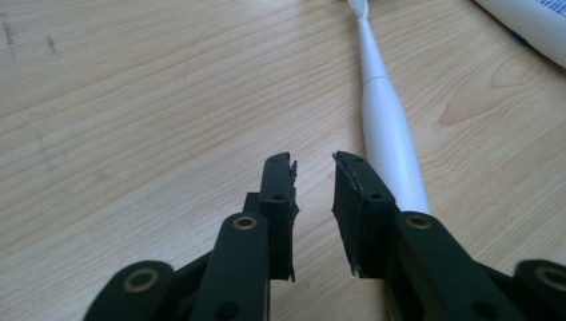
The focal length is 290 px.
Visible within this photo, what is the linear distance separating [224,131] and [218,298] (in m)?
0.124

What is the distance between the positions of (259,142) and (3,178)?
129mm

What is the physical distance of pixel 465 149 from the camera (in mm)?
175

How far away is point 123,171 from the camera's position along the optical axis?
5.93 inches

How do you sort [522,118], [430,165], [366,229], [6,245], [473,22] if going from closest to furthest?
1. [366,229]
2. [6,245]
3. [430,165]
4. [522,118]
5. [473,22]

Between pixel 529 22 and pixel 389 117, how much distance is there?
15.1 centimetres

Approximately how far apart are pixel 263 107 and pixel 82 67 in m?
0.114

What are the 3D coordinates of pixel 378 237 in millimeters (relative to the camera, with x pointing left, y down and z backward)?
(-25, 20, -76)

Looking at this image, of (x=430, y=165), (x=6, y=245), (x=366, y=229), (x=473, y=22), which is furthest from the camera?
(x=473, y=22)

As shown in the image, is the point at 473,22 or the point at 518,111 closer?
the point at 518,111

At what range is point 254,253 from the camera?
61mm

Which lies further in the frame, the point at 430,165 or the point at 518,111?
the point at 518,111

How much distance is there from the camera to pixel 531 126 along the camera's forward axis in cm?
18.6

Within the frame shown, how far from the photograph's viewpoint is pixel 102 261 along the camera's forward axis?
132mm

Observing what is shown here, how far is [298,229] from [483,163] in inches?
4.69

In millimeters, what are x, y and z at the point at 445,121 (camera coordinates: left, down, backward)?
(-102, -25, -182)

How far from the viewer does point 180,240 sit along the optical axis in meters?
0.139

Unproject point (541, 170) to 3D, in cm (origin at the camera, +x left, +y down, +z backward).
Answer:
(-15.5, 0.6, -17.3)

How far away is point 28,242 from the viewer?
5.22 inches

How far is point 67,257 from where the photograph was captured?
0.432 ft

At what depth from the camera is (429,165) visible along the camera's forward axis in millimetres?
168

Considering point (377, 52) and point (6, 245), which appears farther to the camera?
point (377, 52)

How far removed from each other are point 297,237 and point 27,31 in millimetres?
210
